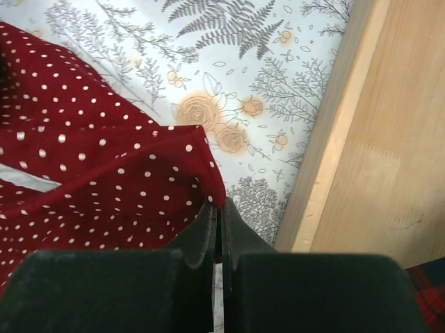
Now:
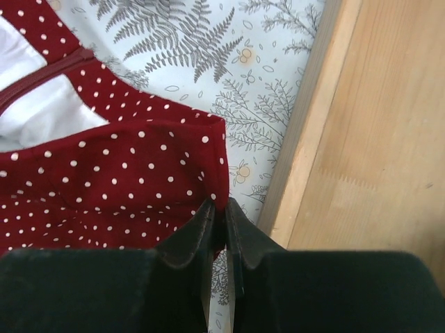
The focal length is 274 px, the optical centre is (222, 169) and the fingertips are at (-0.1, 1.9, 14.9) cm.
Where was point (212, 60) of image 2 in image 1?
[255, 39]
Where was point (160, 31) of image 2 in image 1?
[210, 13]
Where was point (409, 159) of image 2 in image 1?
[432, 133]
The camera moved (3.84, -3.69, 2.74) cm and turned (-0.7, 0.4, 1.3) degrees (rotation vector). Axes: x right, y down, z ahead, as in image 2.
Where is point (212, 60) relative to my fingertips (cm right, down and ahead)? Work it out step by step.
In image 1: (255, 39)
Lens distortion: small
With the camera's turn undone = (255, 39) rotated by (0.7, -0.4, -1.3) degrees = (250, 34)
Parallax in x = 250 - 212 = 38 px
Pixels from centre = 250 - 222 = 28 px
Depth = (focal length * move right - pixels from centre * move ahead) / parallax = (274 * 3.84 - 28 * 2.74) / 38 = (1052.16 - 76.72) / 38 = 975.44 / 38 = 25.7 cm
Right of the camera = (x - centre x) * depth / focal length = (212 - 222) * 25.7 / 274 = -0.9 cm
Down from the camera = (y - centre y) * depth / focal length = (60 - 169) * 25.7 / 274 = -10.2 cm
From the fingertips = (right, down, depth) - fingertips = (-0.9, -10.2, 25.7) - (-0.1, 1.9, 14.9) = (-0.8, -12.1, 10.8) cm
Would the fingertips close on that exact spot? no
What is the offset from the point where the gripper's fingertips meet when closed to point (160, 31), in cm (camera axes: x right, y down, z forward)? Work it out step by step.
In image 1: (210, 13)
Lens distortion: small
With the camera's turn undone = (210, 13) rotated by (0.7, -0.4, -1.3) degrees = (204, 9)
Parallax in x = 204 - 160 = 44 px
Pixels from centre = 204 - 222 = -18 px
Depth = (focal length * move right - pixels from centre * move ahead) / parallax = (274 * 3.84 - (-18) * 2.74) / 44 = (1052.16 - (-49.32)) / 44 = 1101.48 / 44 = 25.0 cm
Right of the camera = (x - centre x) * depth / focal length = (160 - 222) * 25.0 / 274 = -5.7 cm
Down from the camera = (y - centre y) * depth / focal length = (31 - 169) * 25.0 / 274 = -12.6 cm
From the fingertips = (right, down, depth) - fingertips = (-5.7, -12.6, 25.0) - (-0.1, 1.9, 14.9) = (-5.6, -14.5, 10.1) cm
Would the fingertips close on that exact spot? no
